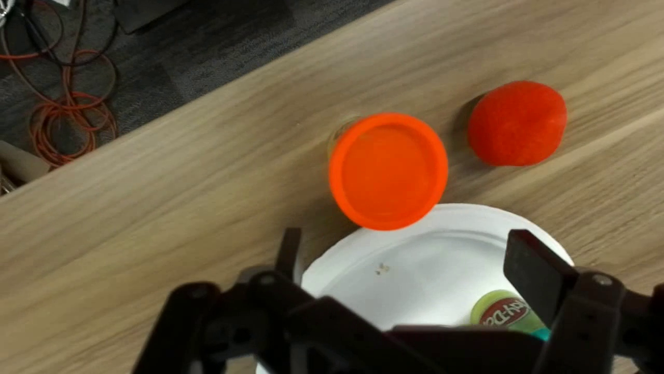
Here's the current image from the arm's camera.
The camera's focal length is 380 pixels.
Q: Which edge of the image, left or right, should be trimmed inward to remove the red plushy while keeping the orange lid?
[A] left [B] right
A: [B] right
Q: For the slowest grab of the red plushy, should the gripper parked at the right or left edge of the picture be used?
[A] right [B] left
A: [B] left
